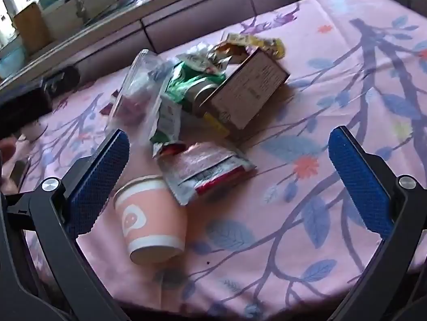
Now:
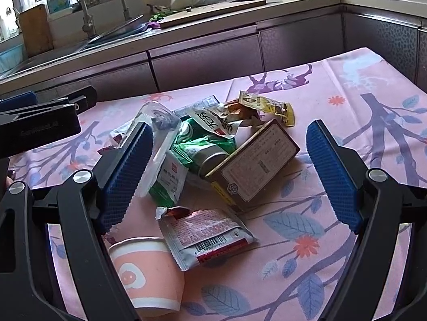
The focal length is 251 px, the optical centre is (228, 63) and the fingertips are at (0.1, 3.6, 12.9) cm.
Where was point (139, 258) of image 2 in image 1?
[140, 199]
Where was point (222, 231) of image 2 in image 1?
[218, 161]
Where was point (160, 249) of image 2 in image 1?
[159, 187]
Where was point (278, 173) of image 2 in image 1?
[270, 98]
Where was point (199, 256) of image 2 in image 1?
[197, 188]
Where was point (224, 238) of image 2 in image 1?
[221, 168]
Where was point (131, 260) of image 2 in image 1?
[132, 201]
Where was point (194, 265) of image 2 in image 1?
[194, 198]
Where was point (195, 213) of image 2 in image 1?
[192, 147]
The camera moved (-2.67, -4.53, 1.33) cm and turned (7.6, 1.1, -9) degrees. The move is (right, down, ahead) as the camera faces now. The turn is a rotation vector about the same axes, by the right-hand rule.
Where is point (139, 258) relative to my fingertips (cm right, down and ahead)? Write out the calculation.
Match in image 1: (140, 199)
Lens distortion: too large to triangulate
Depth by eye ~ 17.7 cm
Right of the camera ~ -8.7 cm
Down from the camera ~ 19.0 cm
Offset = (right, down, depth) - fingertips = (-8.7, 19.0, 17.7) - (0.1, 3.6, 12.9) = (-8.8, 15.4, 4.8) cm
Is that point where the fingertips would close? no
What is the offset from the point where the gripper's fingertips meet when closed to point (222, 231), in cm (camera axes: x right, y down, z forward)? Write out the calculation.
Match in image 1: (218, 161)
Lens distortion: too large to triangulate
Depth by eye ~ 22.0 cm
Right of the camera ~ -0.7 cm
Down from the camera ~ 17.7 cm
Offset = (right, down, depth) - fingertips = (-0.7, 17.7, 22.0) - (0.1, 3.6, 12.9) = (-0.8, 14.1, 9.1) cm
Is that point where the fingertips would close? no
